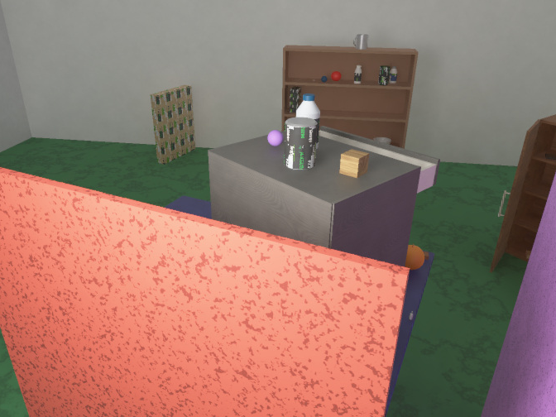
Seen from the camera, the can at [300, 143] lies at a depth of 102.5 centimeters.
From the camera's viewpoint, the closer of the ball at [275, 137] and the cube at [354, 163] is the cube.
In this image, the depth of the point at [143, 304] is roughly 94.3 centimeters.
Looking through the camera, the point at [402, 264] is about 120.6 centimeters away.
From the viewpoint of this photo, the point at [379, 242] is 107.7 centimeters away.
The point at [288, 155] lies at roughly 105.2 centimeters from the camera.
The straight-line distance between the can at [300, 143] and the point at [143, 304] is 49.0 centimeters.
